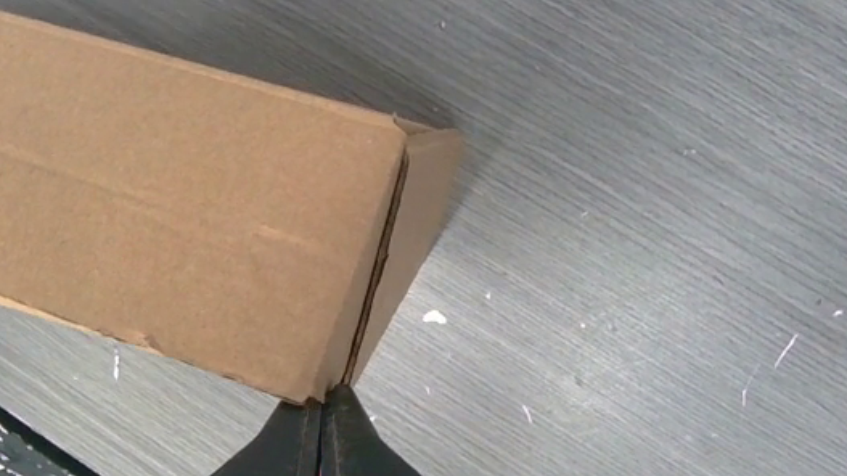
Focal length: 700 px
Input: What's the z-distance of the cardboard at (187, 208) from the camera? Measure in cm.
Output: About 13.6 cm
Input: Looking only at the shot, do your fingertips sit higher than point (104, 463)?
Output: Yes
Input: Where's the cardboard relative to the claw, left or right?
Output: Left
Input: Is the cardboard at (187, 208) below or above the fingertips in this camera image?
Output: Above
